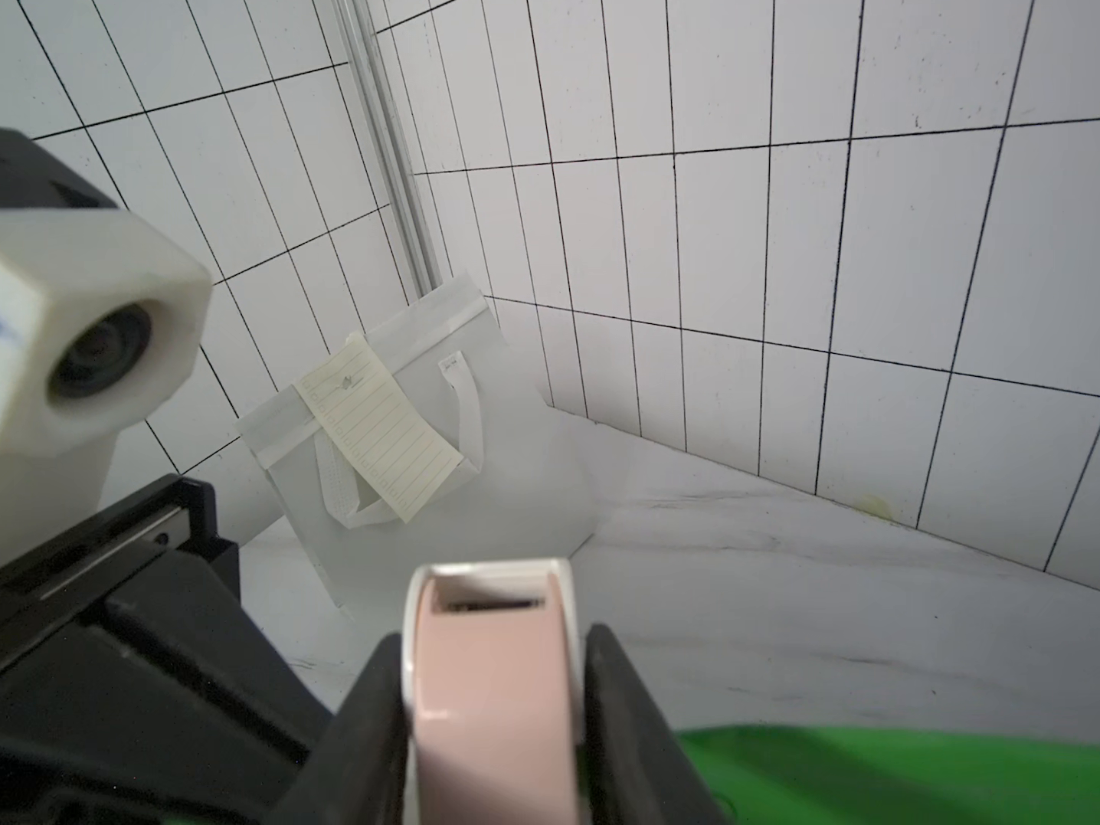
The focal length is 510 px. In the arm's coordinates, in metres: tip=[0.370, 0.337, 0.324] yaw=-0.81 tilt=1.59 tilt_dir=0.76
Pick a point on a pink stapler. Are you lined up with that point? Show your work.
Pink stapler: pixel (492, 669)
Where the gripper would land if lowered straight down: (496, 658)
Error right in the image ≈ 0.002 m
Error up in the image ≈ -0.011 m
Image right, in the arm's axes = (cos(yaw), sin(yaw)) = (cos(-0.81), sin(-0.81)) = (0.689, -0.724)
Image up, in the arm's axes = (-sin(yaw), cos(yaw)) = (0.724, 0.689)
Move = error right × image right + error up × image up = 0.002 × (0.689, -0.724) + (-0.011) × (0.724, 0.689) = (-0.007, -0.009) m
Goal = tip + move = (0.370, 0.337) + (-0.007, -0.009) = (0.363, 0.328) m
Length of the move = √((-0.007)² + (-0.009)²) = 0.011 m
Lined up (within 0.02 m)? 0.011 < 0.02, so yes
